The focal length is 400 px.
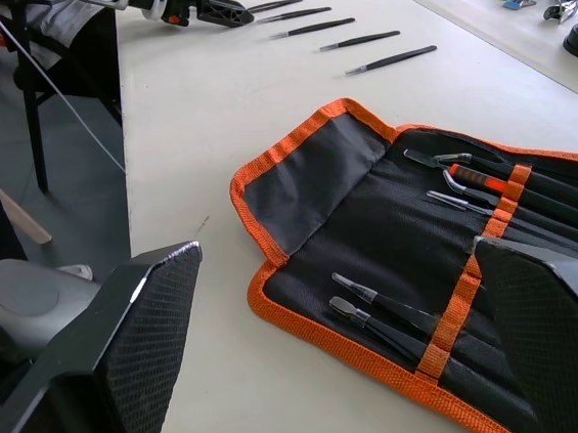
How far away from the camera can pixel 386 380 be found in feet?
0.54

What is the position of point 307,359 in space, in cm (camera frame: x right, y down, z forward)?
(0.8, 6.3, 17.5)

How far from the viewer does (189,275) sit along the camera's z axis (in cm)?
9.6

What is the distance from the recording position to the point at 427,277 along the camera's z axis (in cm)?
19.9

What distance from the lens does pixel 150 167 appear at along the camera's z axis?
283 mm

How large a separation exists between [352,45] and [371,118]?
170 mm

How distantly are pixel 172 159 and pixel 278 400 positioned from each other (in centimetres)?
19.0

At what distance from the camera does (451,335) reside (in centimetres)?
17.6

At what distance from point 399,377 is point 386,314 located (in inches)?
1.25

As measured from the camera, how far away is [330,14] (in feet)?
1.60

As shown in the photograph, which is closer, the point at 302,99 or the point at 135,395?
the point at 135,395

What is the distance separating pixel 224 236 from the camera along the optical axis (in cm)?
22.8

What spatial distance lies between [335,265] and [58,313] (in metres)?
0.29

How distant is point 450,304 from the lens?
0.612 feet

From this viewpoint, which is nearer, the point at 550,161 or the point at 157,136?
the point at 550,161

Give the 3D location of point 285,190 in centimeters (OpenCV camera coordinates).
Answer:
(-0.2, -1.5, 24.0)

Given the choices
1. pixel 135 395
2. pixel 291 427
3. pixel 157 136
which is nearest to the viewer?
pixel 135 395

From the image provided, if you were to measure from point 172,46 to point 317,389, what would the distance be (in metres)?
0.41

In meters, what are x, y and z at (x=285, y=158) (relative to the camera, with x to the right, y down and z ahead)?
(-0.002, -0.038, 0.260)

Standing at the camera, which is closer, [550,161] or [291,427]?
[291,427]

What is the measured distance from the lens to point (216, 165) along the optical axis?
279 mm

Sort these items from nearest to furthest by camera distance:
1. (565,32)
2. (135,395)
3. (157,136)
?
(135,395) → (157,136) → (565,32)

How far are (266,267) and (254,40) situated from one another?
1.058 feet
